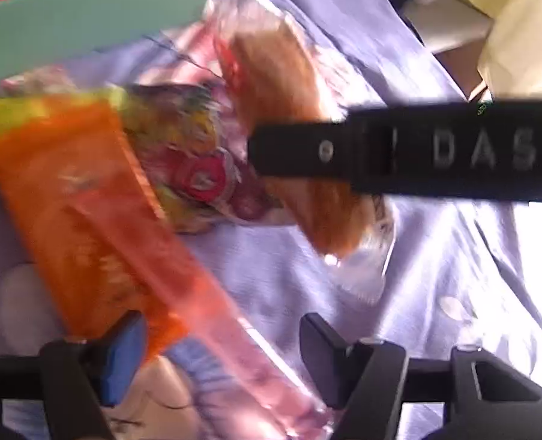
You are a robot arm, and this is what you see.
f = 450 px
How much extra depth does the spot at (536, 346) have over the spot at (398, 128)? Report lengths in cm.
Something like 19.1 cm.

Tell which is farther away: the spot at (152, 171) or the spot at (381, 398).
I'd go with the spot at (152, 171).

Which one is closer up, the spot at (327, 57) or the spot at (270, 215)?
It's the spot at (270, 215).

